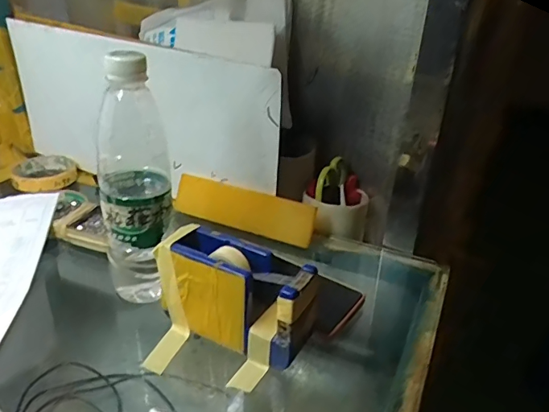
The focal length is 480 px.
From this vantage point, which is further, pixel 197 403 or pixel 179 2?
pixel 179 2

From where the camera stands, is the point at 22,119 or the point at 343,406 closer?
the point at 343,406

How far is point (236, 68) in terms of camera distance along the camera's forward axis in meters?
0.535

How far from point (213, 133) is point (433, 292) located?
1.030 ft

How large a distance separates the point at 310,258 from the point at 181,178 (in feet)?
0.652

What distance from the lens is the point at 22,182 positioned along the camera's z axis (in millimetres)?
673

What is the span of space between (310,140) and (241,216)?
139 millimetres

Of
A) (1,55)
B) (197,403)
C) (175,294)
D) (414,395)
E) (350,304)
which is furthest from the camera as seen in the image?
(1,55)

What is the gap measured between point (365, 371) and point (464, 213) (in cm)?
40.6

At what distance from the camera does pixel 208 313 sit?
40.6 centimetres

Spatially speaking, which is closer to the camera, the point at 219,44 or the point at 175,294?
the point at 175,294

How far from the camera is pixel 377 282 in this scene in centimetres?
57.2

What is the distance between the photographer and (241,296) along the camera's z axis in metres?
0.382

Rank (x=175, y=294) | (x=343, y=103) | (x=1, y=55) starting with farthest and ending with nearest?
(x=1, y=55) → (x=343, y=103) → (x=175, y=294)

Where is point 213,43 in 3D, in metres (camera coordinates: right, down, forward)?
(-0.080, -0.214, 0.630)

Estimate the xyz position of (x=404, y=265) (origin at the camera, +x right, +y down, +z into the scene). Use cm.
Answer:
(15.0, 6.8, 55.4)

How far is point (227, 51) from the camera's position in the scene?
0.623 meters

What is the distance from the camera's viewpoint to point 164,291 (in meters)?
0.430

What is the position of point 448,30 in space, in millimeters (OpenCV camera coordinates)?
(172, -174, 474)

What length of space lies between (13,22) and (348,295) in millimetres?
580

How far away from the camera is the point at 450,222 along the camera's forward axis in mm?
926

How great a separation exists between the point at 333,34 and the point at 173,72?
0.205 metres

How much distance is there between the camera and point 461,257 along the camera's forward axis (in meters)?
1.027
